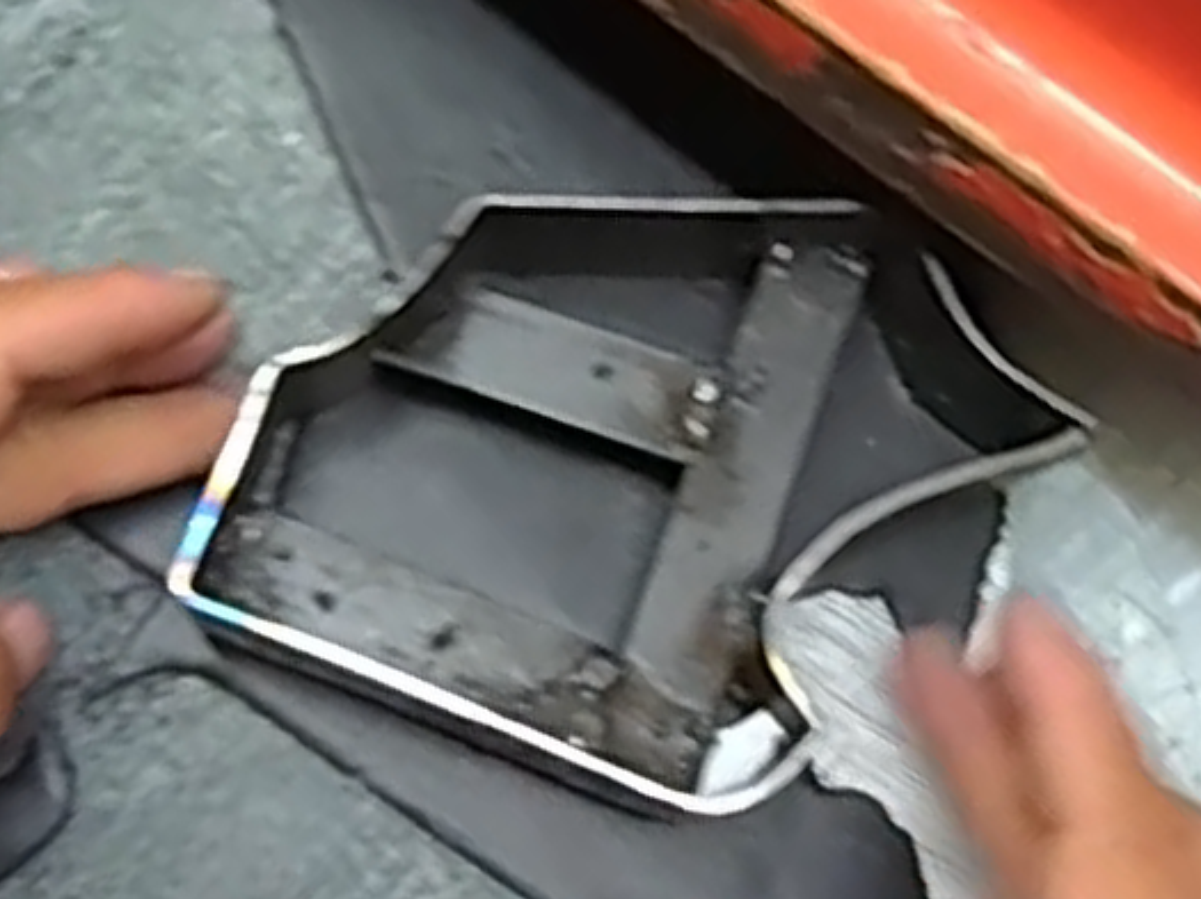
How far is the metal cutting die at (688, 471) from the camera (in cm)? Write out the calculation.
Opposite edges: (858, 202), (413, 716)
True size ~ 12.0 cm
Apparent size = sqrt((858 - 413)**2 + (716 - 202)**2) = 680 px
Focal length ~ 1650 px
Distance from the camera = focal length * true size / apparent size = 1650 * 12.0 / 680 = 29.1 cm
